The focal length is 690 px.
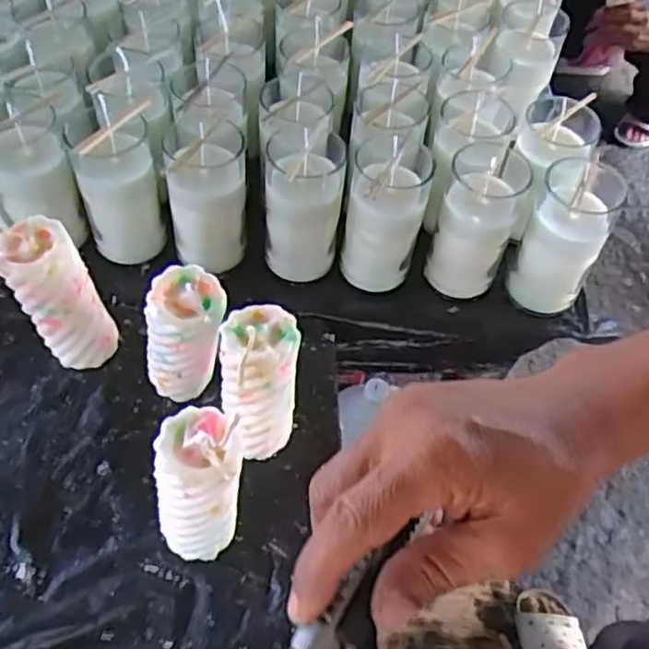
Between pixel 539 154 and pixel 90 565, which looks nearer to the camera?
pixel 90 565

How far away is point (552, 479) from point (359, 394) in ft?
2.808

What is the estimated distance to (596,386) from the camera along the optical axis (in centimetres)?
28.1

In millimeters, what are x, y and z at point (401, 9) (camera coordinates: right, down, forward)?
(80, -326, 710)

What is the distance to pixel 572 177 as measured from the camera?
0.613m

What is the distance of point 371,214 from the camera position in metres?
0.559

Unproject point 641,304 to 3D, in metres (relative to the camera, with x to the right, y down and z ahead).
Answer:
(0.726, -0.045, 1.571)

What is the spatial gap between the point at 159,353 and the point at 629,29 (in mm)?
1327

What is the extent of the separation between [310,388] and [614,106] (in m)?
1.829

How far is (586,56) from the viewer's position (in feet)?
4.831

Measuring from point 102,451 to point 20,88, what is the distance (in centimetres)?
31.9

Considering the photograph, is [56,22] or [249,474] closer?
[249,474]

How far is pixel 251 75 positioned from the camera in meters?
0.661

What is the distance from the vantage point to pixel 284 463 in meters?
0.550

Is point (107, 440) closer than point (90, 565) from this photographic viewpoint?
No

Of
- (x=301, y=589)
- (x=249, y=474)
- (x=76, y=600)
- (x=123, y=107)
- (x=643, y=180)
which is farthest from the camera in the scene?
(x=643, y=180)

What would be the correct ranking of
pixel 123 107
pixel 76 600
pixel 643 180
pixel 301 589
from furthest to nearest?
pixel 643 180 > pixel 123 107 > pixel 76 600 > pixel 301 589

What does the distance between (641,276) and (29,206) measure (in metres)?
1.448

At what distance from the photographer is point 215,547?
502 mm

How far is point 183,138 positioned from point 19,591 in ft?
1.262

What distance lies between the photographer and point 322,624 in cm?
25.6

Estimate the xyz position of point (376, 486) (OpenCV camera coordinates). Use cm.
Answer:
(1.9, 5.9, 24.9)

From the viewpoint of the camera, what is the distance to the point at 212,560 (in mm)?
502
